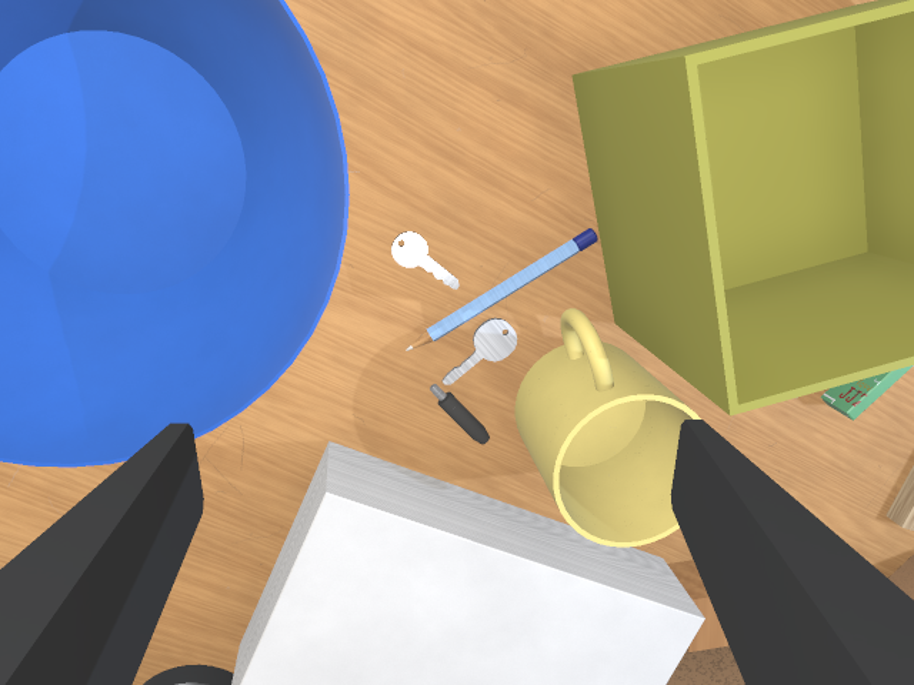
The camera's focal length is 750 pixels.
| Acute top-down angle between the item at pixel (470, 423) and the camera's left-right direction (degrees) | 49 |
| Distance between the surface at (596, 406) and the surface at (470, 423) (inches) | 4.1 |
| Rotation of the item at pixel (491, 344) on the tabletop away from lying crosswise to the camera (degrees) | 39 |
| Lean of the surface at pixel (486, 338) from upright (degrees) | 90 |
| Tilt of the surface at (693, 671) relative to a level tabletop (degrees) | 90 |
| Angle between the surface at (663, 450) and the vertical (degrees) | 0 |
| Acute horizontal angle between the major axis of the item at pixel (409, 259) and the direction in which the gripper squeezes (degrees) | 49 |
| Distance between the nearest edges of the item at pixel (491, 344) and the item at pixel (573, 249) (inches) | 0.3 |
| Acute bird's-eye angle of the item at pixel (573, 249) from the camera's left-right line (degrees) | 31 |
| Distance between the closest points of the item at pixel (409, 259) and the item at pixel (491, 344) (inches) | 1.1 |
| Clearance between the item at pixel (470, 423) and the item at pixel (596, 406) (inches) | 0.7 |
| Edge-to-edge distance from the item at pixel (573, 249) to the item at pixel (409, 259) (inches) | 0.4 |
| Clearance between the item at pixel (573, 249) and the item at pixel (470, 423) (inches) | 1.0 |
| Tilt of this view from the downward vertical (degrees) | 19 |
